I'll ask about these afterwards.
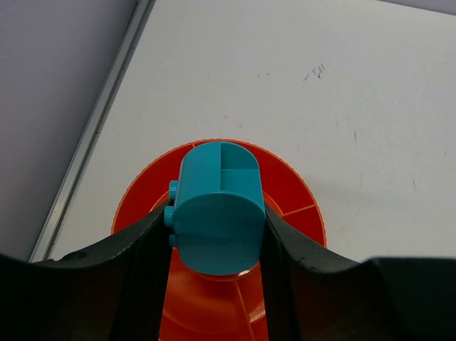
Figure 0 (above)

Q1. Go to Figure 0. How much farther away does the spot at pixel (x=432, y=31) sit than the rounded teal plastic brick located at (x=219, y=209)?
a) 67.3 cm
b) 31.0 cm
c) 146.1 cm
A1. b

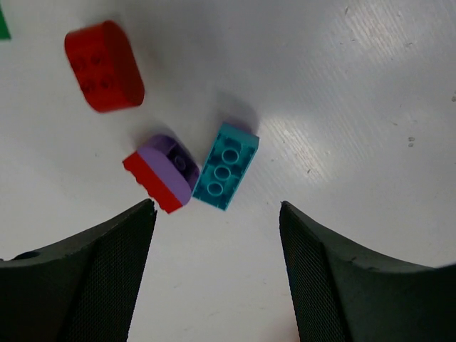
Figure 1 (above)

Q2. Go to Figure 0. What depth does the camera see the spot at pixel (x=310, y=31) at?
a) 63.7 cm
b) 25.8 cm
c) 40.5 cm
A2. c

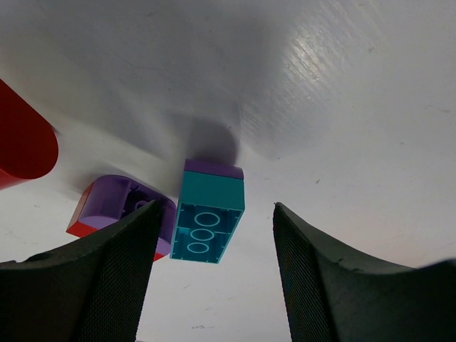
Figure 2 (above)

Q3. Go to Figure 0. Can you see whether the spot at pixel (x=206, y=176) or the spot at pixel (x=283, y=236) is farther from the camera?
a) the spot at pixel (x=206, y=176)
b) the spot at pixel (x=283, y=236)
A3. a

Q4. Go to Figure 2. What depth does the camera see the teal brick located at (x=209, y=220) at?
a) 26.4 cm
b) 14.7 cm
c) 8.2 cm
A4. b

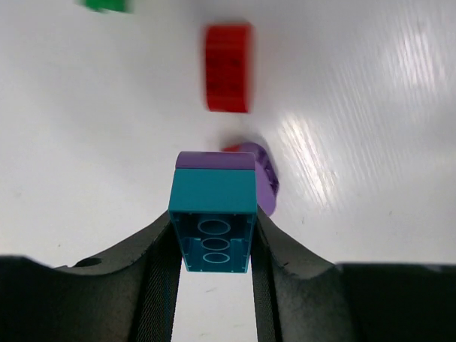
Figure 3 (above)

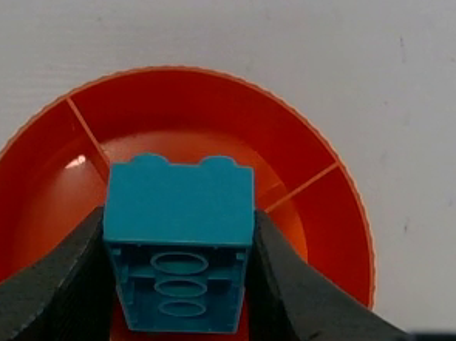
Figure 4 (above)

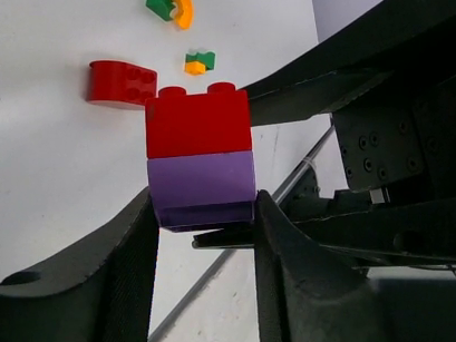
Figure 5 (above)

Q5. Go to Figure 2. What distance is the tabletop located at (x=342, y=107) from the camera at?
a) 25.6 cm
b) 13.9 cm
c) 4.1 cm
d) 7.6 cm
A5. b

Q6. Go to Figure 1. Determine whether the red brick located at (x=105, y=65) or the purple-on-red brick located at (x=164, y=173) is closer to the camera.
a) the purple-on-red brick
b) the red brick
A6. b

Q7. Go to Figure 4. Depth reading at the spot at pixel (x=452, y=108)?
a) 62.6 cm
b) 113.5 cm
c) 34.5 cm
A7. c

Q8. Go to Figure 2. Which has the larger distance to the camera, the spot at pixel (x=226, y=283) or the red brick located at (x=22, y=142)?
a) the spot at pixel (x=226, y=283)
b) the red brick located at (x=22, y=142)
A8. a

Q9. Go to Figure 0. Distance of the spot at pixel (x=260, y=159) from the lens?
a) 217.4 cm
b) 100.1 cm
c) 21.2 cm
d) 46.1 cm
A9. c

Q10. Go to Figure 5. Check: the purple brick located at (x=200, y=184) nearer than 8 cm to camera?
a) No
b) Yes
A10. a

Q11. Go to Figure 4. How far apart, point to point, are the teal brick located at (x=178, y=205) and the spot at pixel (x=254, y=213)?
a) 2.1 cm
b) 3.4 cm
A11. a

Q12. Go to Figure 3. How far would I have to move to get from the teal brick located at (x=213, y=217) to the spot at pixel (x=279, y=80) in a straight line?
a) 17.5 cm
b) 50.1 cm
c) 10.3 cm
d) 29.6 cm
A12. a

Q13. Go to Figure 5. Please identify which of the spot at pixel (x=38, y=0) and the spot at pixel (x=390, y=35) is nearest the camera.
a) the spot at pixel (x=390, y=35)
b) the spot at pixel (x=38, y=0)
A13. a

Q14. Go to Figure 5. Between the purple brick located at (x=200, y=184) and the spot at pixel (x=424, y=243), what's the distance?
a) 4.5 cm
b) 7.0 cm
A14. b

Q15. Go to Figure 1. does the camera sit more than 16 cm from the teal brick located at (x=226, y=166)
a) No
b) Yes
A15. b

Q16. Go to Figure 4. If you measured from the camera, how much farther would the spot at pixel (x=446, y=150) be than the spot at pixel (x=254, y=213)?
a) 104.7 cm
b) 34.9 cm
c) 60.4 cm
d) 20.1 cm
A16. d

